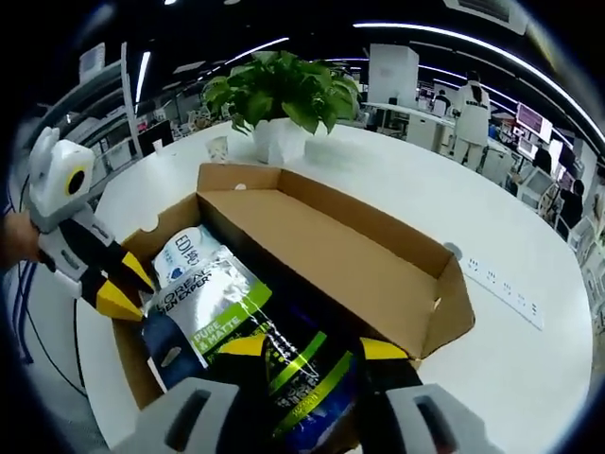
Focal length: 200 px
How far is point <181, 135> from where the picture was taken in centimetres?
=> 352.2 centimeters
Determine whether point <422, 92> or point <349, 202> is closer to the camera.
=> point <349, 202>
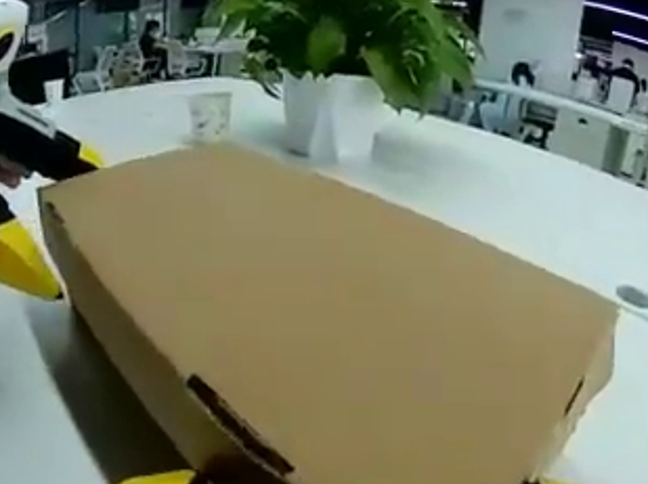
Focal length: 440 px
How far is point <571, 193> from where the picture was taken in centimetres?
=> 62.4 centimeters
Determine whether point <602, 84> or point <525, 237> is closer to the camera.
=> point <525, 237>
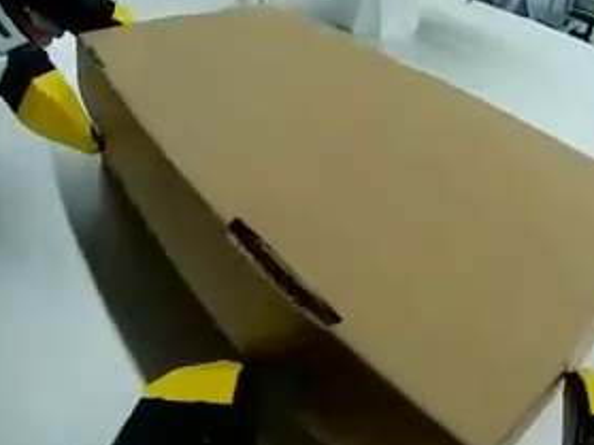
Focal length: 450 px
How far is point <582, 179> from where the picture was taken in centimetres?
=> 13.3 centimeters
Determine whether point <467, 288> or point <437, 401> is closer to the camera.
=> point <437, 401>
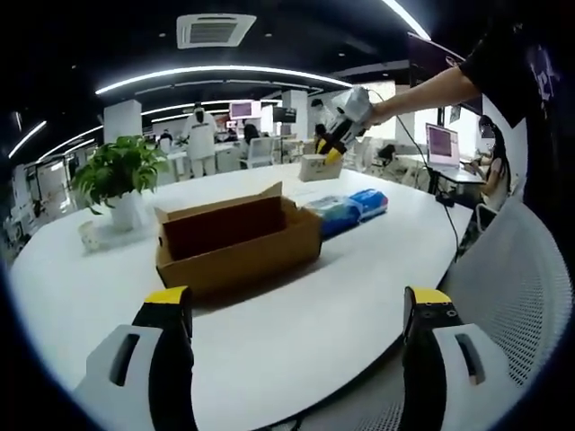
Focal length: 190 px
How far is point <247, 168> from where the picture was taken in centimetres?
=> 280.9 centimeters
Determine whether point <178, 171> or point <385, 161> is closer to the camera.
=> point <178, 171>
